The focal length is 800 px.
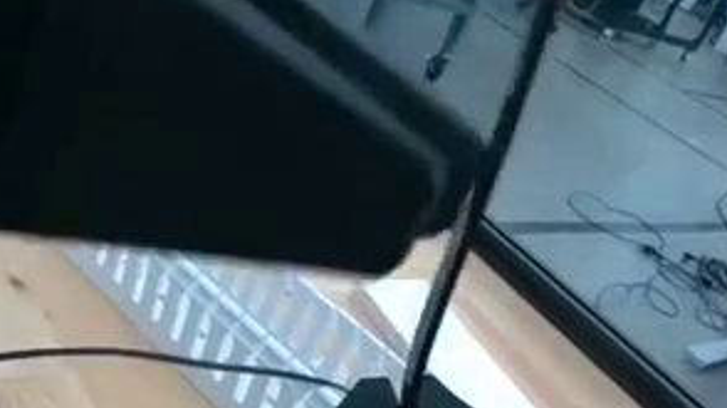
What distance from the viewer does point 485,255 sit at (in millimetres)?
572

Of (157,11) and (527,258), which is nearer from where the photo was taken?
(157,11)

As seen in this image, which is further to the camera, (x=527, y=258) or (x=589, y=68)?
(x=589, y=68)

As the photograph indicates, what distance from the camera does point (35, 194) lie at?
7.0 cm

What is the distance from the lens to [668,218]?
3.498m

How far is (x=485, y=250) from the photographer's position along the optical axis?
0.573m

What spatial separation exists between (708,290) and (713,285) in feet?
0.272

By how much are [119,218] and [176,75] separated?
0.046ft

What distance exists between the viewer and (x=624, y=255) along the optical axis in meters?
3.023

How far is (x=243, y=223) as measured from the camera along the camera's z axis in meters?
0.072

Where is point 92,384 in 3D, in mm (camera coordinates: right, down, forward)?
(-111, 74, 318)

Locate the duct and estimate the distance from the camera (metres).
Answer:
(243,320), 0.315 metres

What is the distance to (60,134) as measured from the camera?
69 millimetres

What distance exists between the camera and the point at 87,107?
0.068m

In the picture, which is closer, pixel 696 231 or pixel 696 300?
pixel 696 300

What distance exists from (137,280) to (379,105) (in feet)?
0.990

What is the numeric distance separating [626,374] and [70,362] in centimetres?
33.2

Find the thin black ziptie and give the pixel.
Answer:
(456, 255)

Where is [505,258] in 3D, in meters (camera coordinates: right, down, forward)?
(0.098, 0.039, 0.564)
